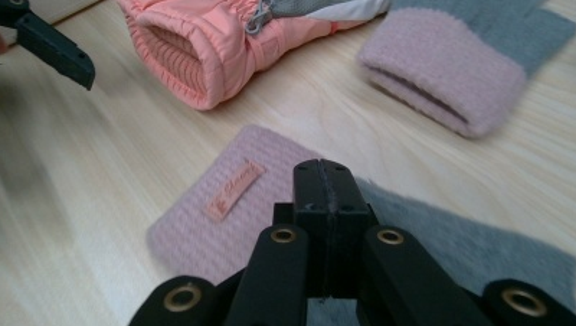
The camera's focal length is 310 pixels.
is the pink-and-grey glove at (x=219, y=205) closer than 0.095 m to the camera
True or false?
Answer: false
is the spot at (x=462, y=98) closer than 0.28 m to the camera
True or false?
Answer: true
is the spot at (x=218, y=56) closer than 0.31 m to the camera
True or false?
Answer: true
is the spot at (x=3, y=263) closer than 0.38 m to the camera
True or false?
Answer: true
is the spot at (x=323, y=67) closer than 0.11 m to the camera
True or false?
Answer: false
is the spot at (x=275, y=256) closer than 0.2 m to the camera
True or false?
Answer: true
